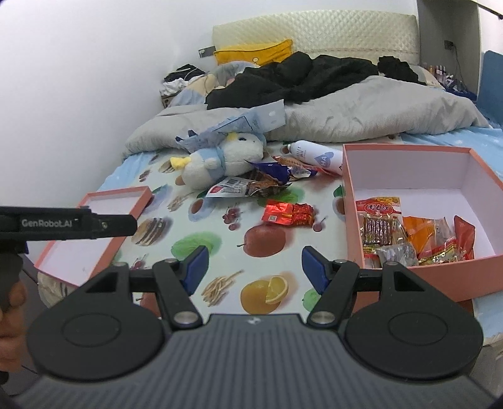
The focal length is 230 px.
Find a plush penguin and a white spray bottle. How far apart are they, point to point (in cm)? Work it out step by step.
Plush penguin: pixel (220, 157), depth ≈ 58.2 cm
White spray bottle: pixel (317, 155), depth ≈ 57.0 cm
Gap across the image ≈ 24.7 cm
Depth gap = 58.2 - 57.0 = 1.2 cm
Total distance = sqrt(gap across the image^2 + depth gap^2) = sqrt(24.7^2 + 1.2^2) = 24.7 cm
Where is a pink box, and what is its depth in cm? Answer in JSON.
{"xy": [408, 151], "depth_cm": 41.8}
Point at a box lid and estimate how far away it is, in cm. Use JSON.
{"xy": [78, 257], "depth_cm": 47.6}
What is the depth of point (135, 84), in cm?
147.7
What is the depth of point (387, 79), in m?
0.79
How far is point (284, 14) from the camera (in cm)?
149.5
